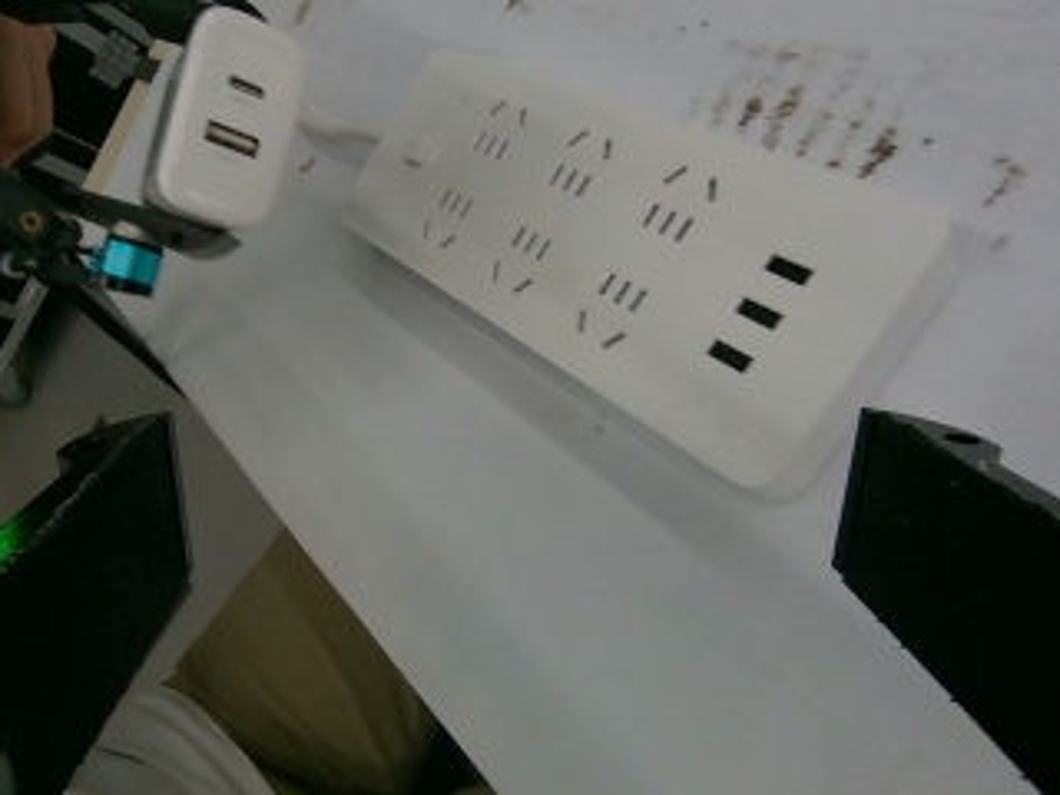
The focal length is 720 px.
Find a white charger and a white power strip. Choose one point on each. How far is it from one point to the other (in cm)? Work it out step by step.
White charger: at (230, 110), depth: about 16.9 cm
White power strip: at (720, 276), depth: about 20.7 cm
Offset in the image plane: about 13.5 cm
Depth offset = 20.7 - 16.9 = 3.8 cm
Straight-line distance = sqrt(offset in the image plane^2 + depth offset^2) = sqrt(13.5^2 + 3.8^2) = 14.0 cm
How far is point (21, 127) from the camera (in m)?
0.224
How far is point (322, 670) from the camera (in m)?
0.490
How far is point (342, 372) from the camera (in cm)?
33.3
